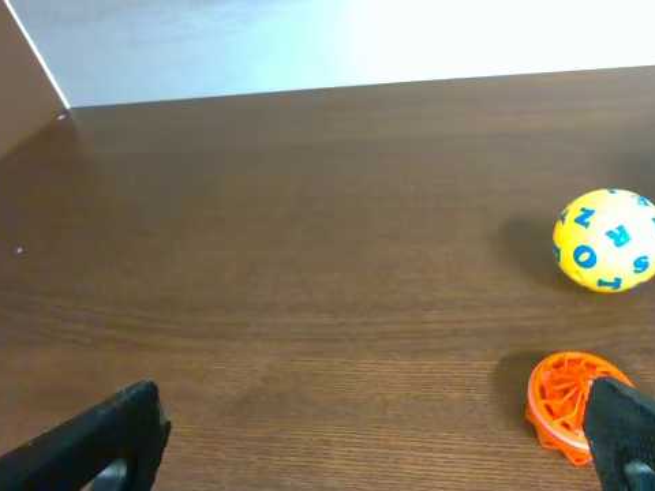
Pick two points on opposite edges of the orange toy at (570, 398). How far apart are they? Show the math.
Real size ≈ 5.3 cm
Opposite edges: (545, 446), (593, 356)
Size in the image = √((593 - 545)² + (446 - 356)²) = 102 px
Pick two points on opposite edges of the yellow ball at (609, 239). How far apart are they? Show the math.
Real size ≈ 6.1 cm
Opposite edges: (587, 193), (632, 285)
Size in the image = √((632 - 587)² + (285 - 193)²) = 102 px
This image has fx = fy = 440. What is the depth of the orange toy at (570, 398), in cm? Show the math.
Depth = focal length × real size / size in the image = 440 × 5.3 / 102 = 22.9 cm
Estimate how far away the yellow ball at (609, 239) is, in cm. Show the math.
Depth = focal length × real size / size in the image = 440 × 6.1 / 102 = 26.3 cm
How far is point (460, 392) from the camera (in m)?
0.250
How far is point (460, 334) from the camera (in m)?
0.279
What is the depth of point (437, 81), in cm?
58.2
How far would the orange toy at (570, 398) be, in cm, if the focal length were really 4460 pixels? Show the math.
Depth = focal length × real size / size in the image = 4460 × 5.3 / 102 = 231.7 cm
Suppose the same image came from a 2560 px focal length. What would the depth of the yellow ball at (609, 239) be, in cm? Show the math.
Depth = focal length × real size / size in the image = 2560 × 6.1 / 102 = 153.1 cm
